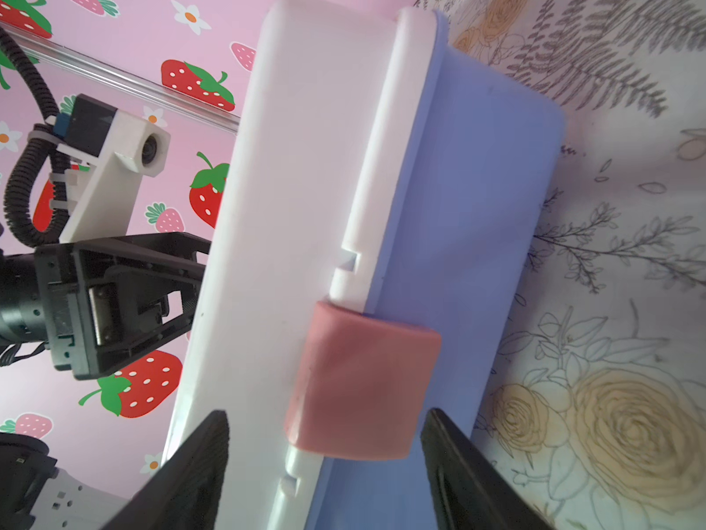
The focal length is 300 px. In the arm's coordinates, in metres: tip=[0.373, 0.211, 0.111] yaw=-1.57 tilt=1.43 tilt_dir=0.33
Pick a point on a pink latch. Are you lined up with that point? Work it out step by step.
Pink latch: at (362, 384)
Going straight down, the gripper lands at: (342, 429)
Error right in the picture ≈ 0.010 m
Error up in the picture ≈ 0.010 m
Picture right, in the arm's axes = (cos(yaw), sin(yaw)) = (cos(-1.57), sin(-1.57)) = (0.001, -1.000)
Picture up, in the arm's axes = (-sin(yaw), cos(yaw)) = (1.000, 0.001)
Move = error right * picture right + error up * picture up = 0.010 * (0.001, -1.000) + 0.010 * (1.000, 0.001) = (0.010, -0.010) m
Target = tip + move = (0.373, 0.211) + (0.010, -0.010) = (0.383, 0.201) m
Length of the move = sqrt(0.010^2 + (-0.010)^2) = 0.014 m
Lined up (within 0.02 m)? 0.014 < 0.02, so yes
